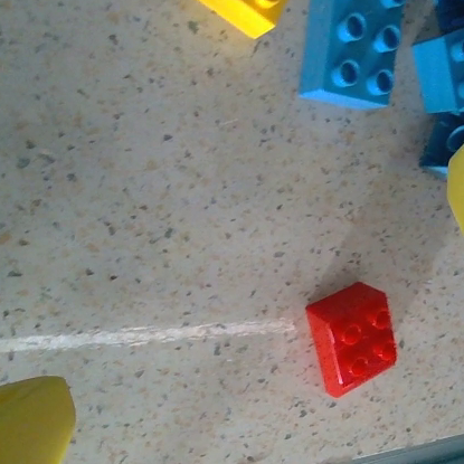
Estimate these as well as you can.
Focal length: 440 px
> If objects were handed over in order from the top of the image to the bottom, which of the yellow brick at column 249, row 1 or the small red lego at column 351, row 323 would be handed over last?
The small red lego
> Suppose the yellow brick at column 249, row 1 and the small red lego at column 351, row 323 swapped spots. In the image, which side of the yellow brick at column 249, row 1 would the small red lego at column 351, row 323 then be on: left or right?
Left
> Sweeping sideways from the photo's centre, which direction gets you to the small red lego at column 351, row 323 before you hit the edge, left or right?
Right
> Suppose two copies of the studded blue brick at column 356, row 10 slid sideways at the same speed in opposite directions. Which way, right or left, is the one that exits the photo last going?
Left
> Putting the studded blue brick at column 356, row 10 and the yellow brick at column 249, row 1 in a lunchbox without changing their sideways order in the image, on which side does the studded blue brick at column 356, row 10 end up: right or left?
Right
